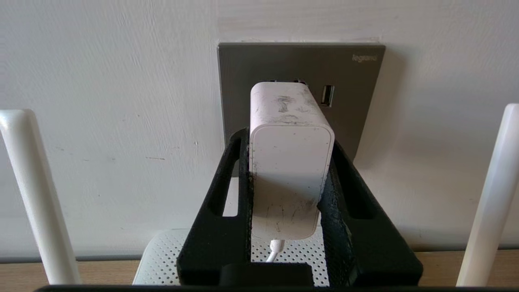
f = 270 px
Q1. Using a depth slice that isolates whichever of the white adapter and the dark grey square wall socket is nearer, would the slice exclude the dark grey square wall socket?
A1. yes

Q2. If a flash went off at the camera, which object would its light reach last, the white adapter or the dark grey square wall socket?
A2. the dark grey square wall socket

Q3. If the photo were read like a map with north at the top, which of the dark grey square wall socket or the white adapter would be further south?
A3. the white adapter

